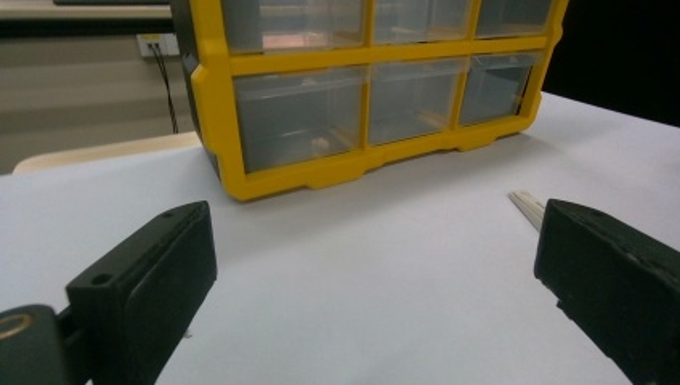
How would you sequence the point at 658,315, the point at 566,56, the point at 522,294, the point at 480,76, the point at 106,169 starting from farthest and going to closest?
the point at 566,56 → the point at 480,76 → the point at 106,169 → the point at 522,294 → the point at 658,315

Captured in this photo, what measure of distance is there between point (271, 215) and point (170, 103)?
1239 mm

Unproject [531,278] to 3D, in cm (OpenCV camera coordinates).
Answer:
(13.0, 5.8, 23.6)

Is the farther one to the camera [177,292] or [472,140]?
[472,140]

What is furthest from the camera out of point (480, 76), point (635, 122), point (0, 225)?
point (635, 122)

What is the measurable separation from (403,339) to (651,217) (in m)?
0.269

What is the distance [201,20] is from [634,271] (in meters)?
0.245

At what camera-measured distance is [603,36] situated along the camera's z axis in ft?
2.989

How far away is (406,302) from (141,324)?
0.578 feet

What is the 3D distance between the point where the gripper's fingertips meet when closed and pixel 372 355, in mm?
107

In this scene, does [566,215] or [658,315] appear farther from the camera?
[566,215]

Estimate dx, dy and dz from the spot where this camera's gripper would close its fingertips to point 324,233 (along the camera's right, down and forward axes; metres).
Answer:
(-0.021, 0.024, 0.154)

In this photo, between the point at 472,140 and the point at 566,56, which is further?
the point at 566,56

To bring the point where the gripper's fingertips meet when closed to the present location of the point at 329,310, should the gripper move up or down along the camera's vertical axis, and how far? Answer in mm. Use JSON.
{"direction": "down", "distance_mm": 63}

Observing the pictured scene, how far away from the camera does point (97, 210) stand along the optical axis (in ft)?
0.929

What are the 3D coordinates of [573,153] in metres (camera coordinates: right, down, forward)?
(0.275, -0.047, 0.408)

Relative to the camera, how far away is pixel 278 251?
25.0 centimetres

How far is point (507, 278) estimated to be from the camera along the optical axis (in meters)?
0.235

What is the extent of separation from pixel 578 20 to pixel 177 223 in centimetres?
122.5

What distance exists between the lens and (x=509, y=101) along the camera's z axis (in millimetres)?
424

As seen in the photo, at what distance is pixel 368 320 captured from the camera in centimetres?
20.4

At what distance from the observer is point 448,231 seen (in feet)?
0.901

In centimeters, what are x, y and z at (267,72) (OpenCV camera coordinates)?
(-5.4, -8.8, 25.7)

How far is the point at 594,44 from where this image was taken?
0.933 meters

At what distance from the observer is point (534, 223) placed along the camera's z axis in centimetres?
28.4

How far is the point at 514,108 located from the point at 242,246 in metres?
0.369

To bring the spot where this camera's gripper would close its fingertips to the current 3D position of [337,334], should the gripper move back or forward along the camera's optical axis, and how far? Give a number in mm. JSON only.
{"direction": "forward", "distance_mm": 81}
